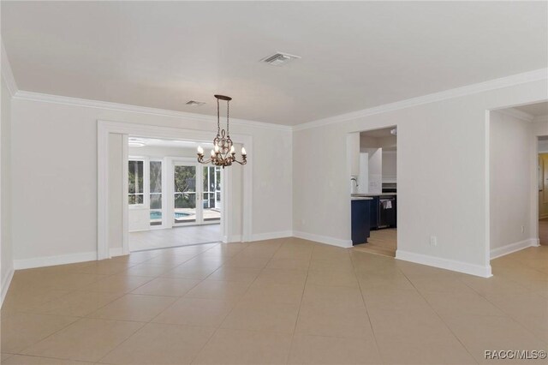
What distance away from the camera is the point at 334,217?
256 inches

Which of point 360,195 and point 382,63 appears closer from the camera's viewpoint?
point 382,63

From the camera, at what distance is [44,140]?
484cm

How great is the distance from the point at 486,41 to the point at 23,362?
177 inches

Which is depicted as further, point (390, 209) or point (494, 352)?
point (390, 209)

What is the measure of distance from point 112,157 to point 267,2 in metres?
4.28

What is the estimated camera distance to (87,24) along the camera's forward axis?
265cm

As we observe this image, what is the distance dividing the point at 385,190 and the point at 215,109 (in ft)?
20.0

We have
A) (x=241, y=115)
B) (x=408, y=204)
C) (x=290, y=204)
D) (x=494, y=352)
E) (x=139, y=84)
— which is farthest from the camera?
(x=290, y=204)

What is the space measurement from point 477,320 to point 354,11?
111 inches

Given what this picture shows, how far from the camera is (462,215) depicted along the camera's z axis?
4484 millimetres

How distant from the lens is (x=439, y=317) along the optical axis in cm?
303

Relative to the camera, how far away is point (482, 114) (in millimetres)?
4262

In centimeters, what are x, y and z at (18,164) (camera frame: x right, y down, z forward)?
(-357, -26, 464)

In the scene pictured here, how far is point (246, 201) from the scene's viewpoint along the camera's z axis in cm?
682

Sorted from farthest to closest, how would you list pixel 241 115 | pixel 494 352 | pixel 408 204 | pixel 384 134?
pixel 384 134
pixel 241 115
pixel 408 204
pixel 494 352

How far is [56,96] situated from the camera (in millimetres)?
4840

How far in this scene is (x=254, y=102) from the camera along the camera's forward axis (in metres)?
5.22

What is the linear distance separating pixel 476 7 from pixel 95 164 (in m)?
5.22

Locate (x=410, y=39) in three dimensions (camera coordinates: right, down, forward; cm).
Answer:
(121, -126, 294)

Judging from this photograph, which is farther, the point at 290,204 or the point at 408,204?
the point at 290,204

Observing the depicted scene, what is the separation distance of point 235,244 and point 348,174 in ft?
8.49

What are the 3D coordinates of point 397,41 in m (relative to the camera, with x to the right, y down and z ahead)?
(1.11, -1.26, 2.97)
